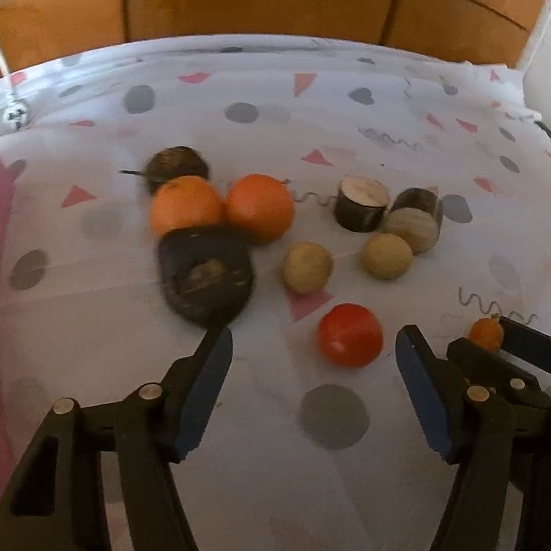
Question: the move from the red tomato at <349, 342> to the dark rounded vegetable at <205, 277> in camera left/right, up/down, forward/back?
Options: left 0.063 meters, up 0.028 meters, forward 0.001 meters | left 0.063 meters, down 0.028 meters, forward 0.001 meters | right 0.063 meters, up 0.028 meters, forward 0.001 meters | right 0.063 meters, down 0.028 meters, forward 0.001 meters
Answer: left 0.063 meters, up 0.028 meters, forward 0.001 meters

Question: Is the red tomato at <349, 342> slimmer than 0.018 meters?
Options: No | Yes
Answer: No

